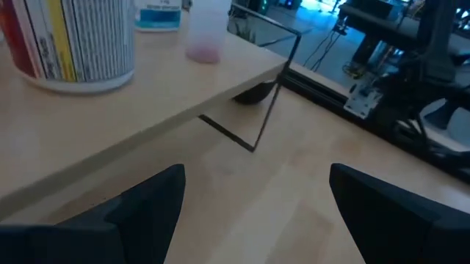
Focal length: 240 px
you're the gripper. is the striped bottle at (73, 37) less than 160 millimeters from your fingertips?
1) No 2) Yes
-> 2
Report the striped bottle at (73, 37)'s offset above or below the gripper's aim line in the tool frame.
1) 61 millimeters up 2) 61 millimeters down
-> 1
